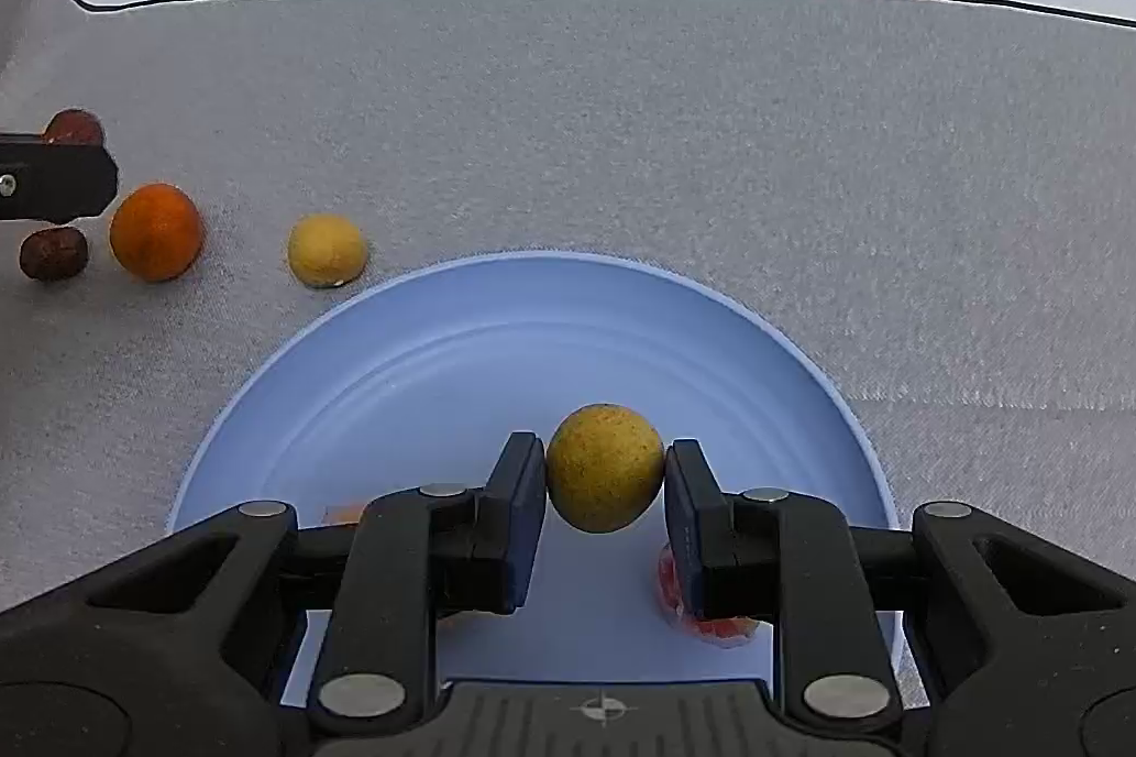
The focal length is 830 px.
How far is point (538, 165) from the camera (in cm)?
31.6
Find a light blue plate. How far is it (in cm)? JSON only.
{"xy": [450, 353], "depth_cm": 25.6}
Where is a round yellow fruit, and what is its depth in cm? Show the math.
Location: (606, 463)
Endpoints: (605, 404), (605, 533)
Apparent span = 533 - 404 = 129 px
Actual span: about 2.3 cm
Distance = focal length * actual span / apparent span = 830 * 2.3 / 129 = 14.8 cm
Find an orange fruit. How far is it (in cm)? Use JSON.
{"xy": [155, 232], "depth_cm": 28.2}
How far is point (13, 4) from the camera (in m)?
0.385
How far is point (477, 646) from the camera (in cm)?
20.5
